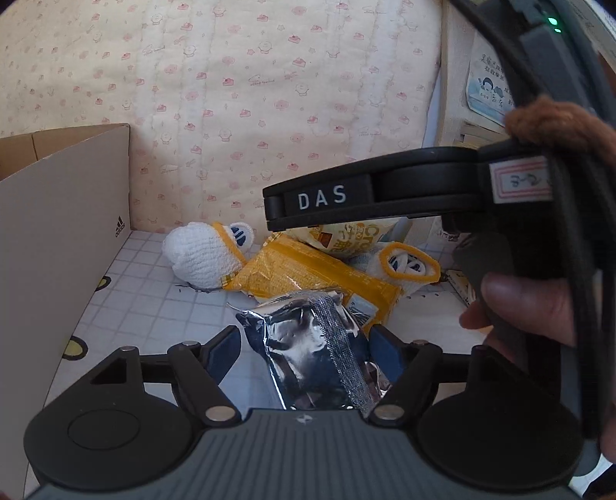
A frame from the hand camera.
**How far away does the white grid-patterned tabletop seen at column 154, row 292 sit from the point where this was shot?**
Roughly 208 mm.

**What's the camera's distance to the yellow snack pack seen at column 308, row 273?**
Roughly 196 mm.

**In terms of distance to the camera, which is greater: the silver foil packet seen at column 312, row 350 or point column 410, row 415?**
The silver foil packet seen at column 312, row 350.

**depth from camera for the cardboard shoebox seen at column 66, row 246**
Roughly 140 mm.

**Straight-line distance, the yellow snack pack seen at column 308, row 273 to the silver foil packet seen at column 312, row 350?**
Roughly 78 mm.

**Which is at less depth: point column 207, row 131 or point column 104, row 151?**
Point column 104, row 151.

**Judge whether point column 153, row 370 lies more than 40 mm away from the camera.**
Yep.

